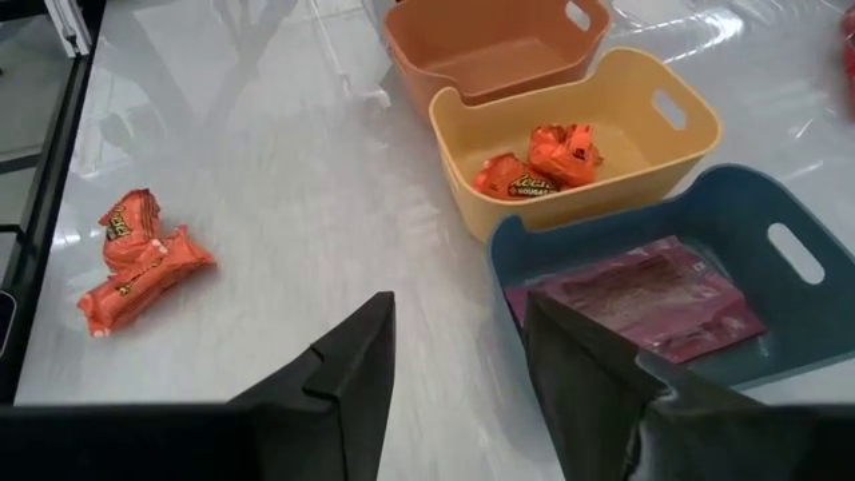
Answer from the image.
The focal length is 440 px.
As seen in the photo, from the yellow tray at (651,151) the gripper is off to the left.
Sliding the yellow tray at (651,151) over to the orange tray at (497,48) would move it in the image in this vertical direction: up.
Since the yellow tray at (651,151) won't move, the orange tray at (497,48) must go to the right in the image to meet it.
